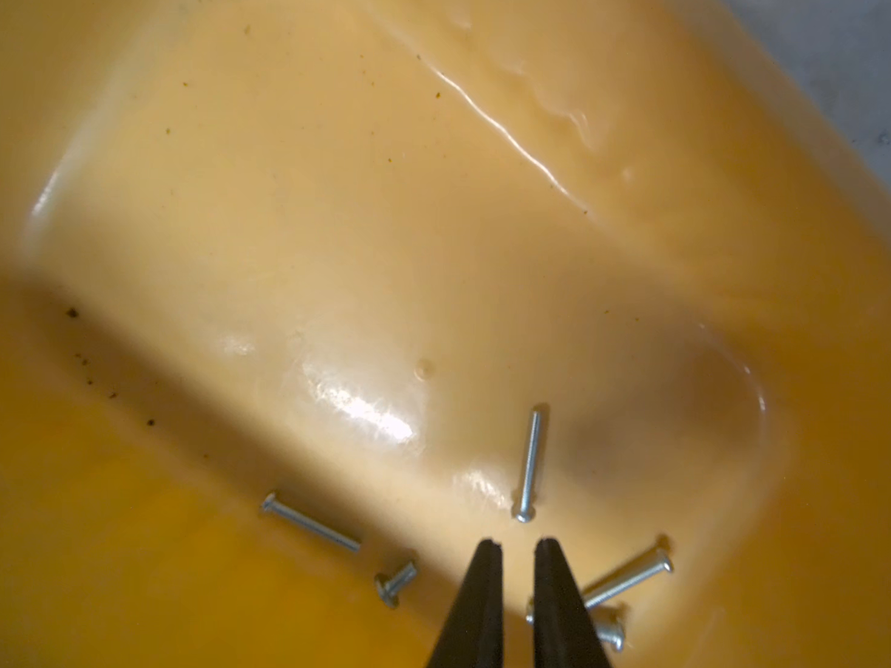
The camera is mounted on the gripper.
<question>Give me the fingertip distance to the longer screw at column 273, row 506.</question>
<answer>77 millimetres</answer>
